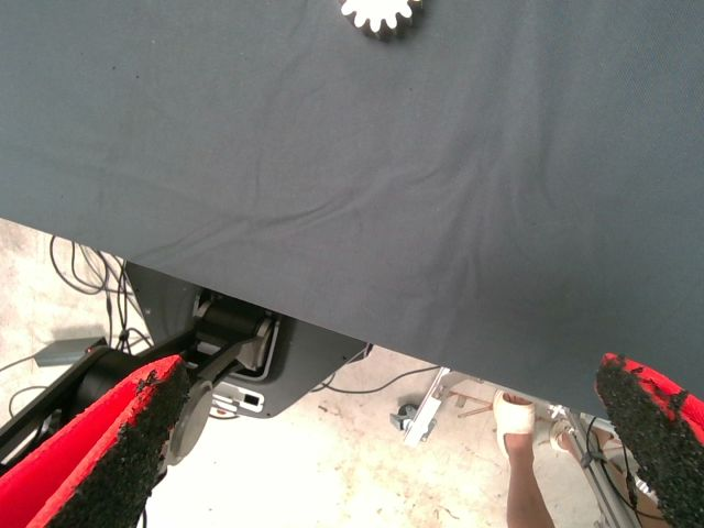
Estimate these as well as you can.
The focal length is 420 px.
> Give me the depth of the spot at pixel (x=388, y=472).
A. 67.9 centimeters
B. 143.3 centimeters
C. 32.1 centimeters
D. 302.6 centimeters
B
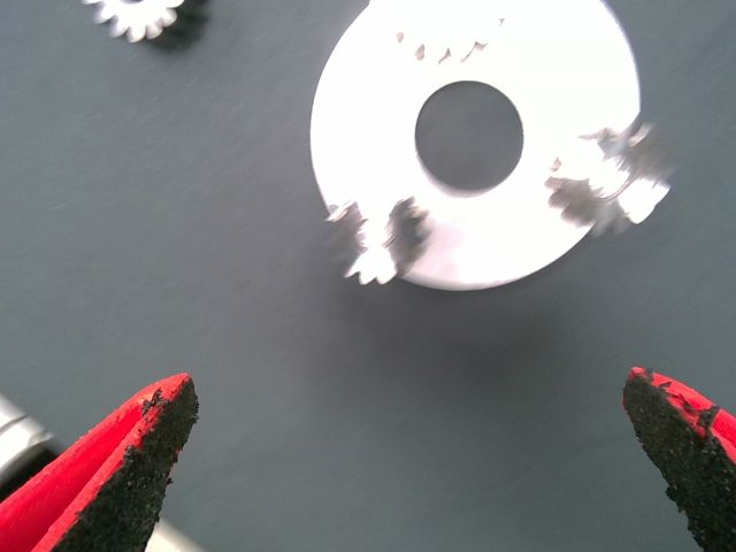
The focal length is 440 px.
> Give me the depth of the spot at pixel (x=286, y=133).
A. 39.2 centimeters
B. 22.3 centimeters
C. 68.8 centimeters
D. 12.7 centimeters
B
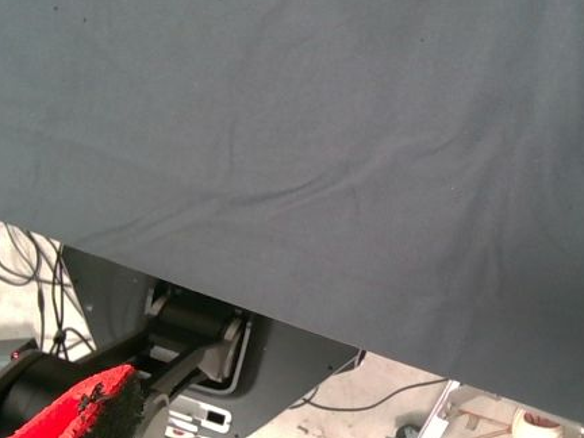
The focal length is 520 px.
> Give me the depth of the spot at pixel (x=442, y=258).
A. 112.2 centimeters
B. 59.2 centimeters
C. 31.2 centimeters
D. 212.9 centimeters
C
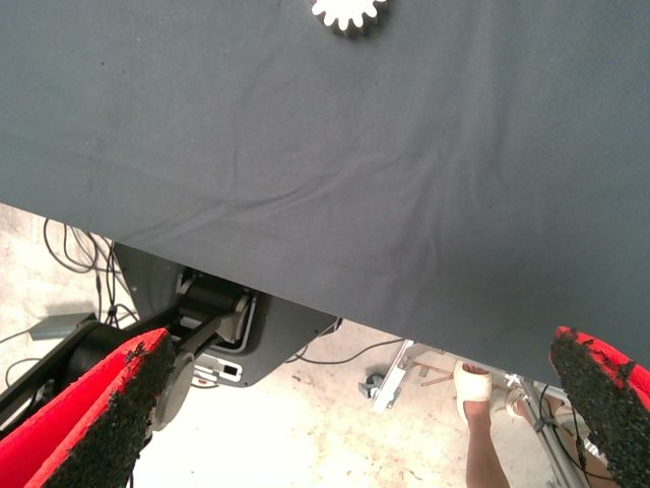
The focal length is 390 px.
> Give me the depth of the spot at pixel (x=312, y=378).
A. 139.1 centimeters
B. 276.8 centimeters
A
